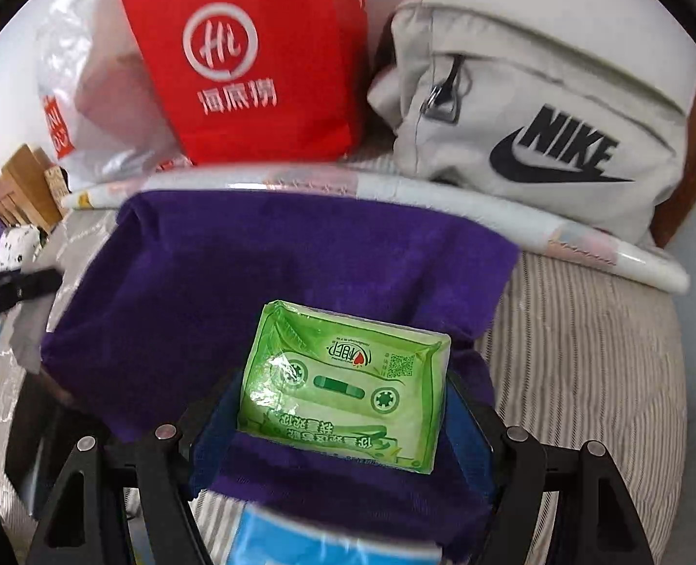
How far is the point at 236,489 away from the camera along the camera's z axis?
0.117m

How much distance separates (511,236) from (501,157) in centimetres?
6.5

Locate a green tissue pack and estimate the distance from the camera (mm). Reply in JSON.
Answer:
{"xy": [344, 384], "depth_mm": 96}

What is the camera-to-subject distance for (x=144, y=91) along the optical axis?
25.6cm

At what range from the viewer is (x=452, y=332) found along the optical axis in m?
0.158

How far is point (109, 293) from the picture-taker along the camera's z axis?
22.3 centimetres

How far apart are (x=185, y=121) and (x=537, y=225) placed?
38.2 centimetres

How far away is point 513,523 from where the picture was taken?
0.039 metres

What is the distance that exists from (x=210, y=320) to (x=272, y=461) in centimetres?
11.2

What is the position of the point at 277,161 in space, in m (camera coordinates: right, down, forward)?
(-0.077, -0.134, 0.306)

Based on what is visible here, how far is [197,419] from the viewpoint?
7.1 centimetres

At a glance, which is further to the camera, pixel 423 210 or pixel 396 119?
pixel 396 119

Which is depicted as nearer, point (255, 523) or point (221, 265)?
point (255, 523)

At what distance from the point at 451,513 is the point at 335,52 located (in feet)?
1.082

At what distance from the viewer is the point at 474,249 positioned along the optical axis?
19.0 centimetres

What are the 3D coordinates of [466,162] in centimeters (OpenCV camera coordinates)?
(9.8, -10.0, 22.0)

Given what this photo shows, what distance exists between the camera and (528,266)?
0.223 meters
